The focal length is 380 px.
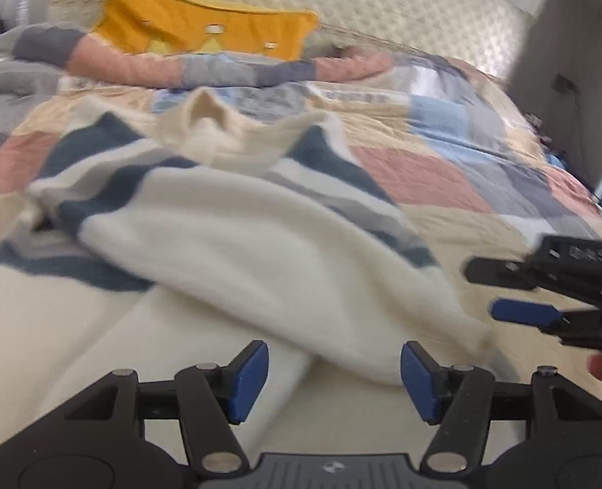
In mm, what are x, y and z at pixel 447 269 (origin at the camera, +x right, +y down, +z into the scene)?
(171, 29, 426)

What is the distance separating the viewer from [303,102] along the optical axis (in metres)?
0.785

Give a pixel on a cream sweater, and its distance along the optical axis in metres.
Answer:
(245, 257), 0.305 metres

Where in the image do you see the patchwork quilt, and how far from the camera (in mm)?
(464, 180), 686 mm

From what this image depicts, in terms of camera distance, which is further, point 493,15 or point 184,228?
point 493,15

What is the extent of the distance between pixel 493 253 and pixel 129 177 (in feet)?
1.510

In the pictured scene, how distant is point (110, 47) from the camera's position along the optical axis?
2.108 feet

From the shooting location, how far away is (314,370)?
0.247 metres

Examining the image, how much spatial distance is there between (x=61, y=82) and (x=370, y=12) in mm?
997

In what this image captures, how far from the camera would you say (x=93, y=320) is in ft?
0.830

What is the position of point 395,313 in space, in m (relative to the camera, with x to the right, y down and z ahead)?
(0.073, 0.053, 0.288)

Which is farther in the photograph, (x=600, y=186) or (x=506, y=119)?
(x=600, y=186)

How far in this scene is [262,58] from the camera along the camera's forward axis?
2.802 ft

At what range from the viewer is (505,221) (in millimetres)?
602

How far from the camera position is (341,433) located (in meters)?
0.218

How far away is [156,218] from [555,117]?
1988 millimetres

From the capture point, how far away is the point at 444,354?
0.889ft

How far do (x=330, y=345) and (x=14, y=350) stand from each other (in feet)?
0.746

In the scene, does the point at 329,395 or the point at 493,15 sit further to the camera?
the point at 493,15

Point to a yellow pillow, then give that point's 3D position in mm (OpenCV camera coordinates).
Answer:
(204, 32), at (-275, -578, 910)
